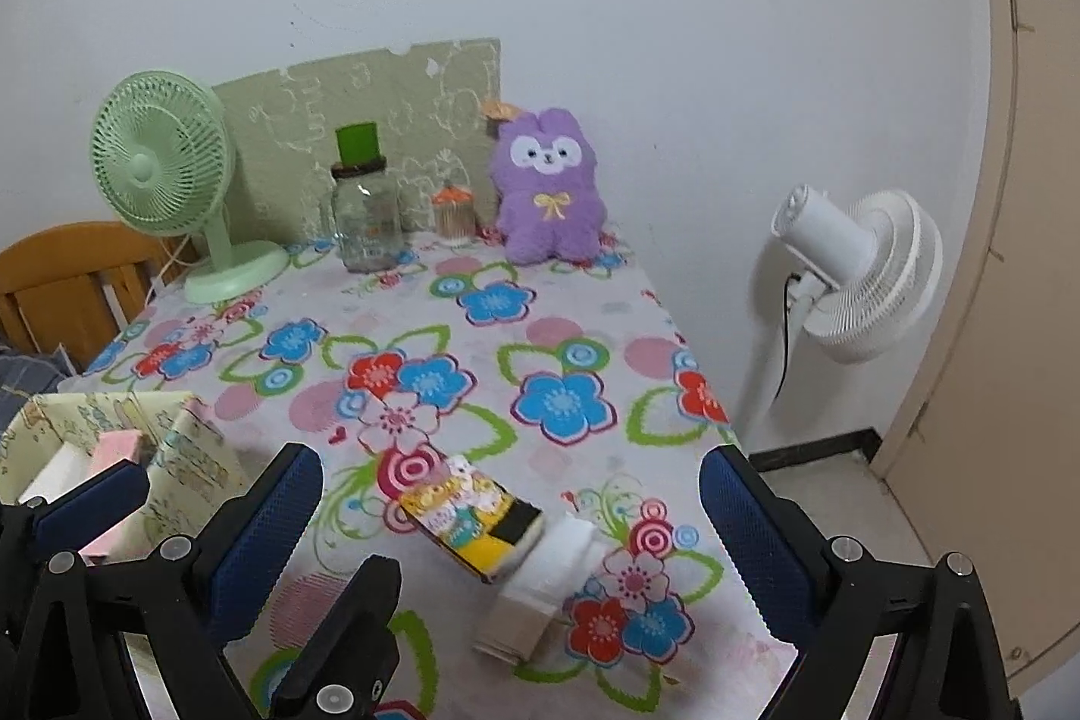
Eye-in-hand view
The true width of the purple plush rabbit is 12.9 cm.
Of the two, the tabletop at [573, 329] and the white floor fan, the one nearest the camera is the tabletop.
Taking depth into account, the purple plush rabbit at [549, 189] and the tabletop are 20.1 cm apart.
